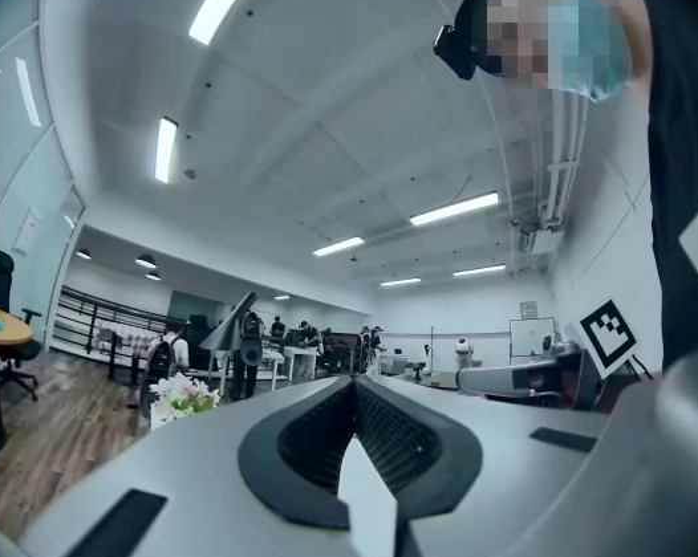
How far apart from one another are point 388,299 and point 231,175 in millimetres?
5047

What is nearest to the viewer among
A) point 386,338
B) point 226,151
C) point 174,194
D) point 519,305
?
point 226,151

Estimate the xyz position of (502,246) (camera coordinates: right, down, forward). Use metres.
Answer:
(3.520, -0.749, 3.925)

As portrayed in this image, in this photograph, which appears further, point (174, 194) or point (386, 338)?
point (386, 338)

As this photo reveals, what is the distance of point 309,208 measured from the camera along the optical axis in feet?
13.148

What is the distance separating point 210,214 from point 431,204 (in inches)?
173.52

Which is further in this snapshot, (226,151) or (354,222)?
(354,222)

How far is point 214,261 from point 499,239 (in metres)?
6.019

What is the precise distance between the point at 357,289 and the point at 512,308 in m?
4.388

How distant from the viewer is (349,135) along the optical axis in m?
2.427

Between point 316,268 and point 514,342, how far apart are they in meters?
5.405

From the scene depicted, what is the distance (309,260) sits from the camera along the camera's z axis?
543.9 cm

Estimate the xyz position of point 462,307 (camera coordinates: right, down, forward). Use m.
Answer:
(3.123, 0.787, 5.063)

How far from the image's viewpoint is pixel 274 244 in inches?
184.22

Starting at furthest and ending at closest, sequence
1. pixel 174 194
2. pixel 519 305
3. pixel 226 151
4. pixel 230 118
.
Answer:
pixel 519 305, pixel 174 194, pixel 226 151, pixel 230 118

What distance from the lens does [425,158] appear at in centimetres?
255.9

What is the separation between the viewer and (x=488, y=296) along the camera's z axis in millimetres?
4741

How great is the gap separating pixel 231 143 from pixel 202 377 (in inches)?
156.97

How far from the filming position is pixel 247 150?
2.653 m

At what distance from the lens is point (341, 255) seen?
556.6 centimetres

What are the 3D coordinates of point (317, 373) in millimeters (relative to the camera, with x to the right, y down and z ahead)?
(-812, 2484, 4902)

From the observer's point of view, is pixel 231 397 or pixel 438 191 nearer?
pixel 231 397

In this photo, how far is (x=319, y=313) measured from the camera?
19.401 ft
